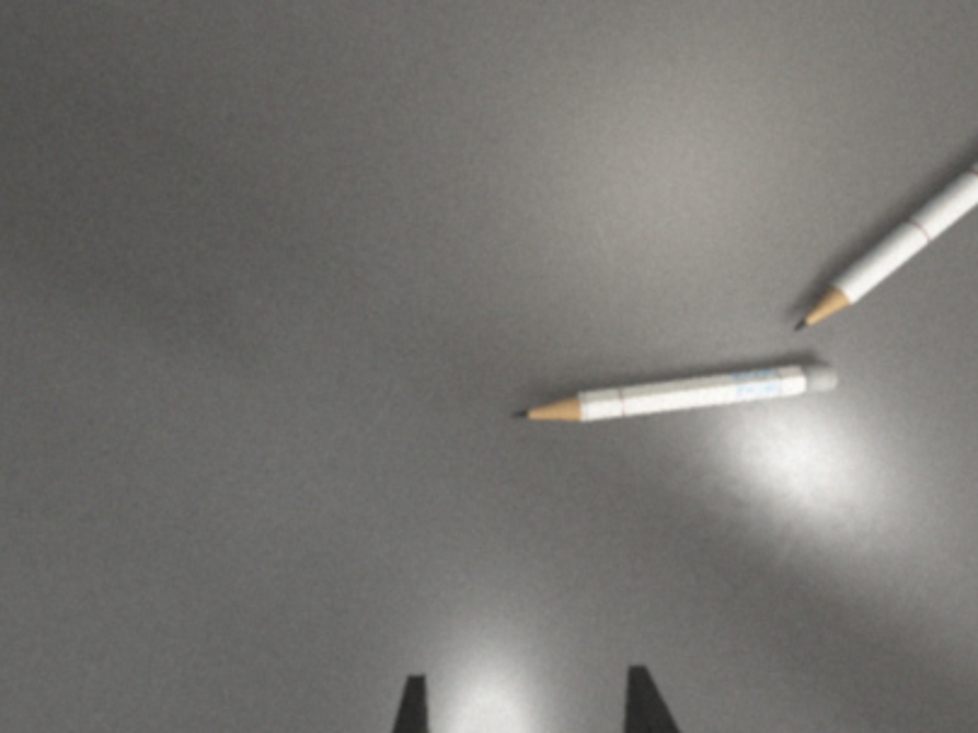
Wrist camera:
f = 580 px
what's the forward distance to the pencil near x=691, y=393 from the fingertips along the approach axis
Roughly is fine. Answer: 9 centimetres
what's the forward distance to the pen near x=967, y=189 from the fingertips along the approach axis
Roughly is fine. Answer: 9 centimetres
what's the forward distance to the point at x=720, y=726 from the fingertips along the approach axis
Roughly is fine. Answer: 11 centimetres
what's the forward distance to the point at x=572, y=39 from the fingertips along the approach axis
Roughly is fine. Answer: 10 centimetres
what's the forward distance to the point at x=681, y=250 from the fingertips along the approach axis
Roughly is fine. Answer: 10 centimetres
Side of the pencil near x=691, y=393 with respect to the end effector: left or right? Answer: right
